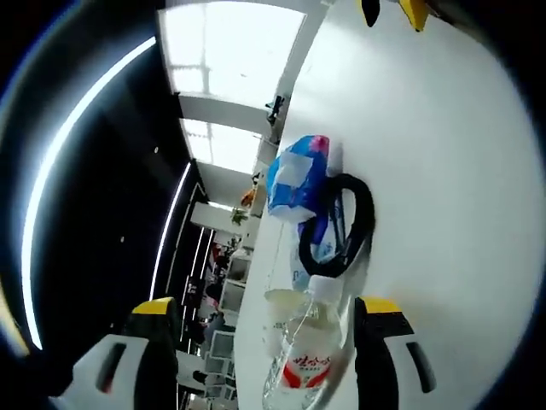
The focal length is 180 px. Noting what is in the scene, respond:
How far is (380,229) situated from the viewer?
0.476ft

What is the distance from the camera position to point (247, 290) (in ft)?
3.05

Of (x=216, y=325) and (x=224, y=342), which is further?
(x=216, y=325)

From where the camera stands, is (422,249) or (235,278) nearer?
(422,249)

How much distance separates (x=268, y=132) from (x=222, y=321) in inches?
137.75

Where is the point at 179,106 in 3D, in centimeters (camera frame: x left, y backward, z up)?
(193.9, -295.1, 232.4)

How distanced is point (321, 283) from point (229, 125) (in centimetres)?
386.3

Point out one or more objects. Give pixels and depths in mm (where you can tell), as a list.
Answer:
- white table [444,171]
- pale cup [284,305]: 196 mm
- clear plastic bottle [300,367]
- black coiled cable [351,224]

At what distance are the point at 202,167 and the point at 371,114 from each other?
558.7 centimetres

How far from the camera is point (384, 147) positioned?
16.0cm

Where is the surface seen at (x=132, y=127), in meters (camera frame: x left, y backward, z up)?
(2.405, -2.158, 1.532)

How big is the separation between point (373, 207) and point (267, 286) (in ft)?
1.41

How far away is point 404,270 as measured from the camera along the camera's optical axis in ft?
0.34

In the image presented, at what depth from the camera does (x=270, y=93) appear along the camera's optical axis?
7.910ft

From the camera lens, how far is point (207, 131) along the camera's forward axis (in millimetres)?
3696

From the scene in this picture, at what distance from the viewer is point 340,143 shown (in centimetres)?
27.7

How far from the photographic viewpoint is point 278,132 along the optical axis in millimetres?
2783

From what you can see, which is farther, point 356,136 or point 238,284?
point 238,284
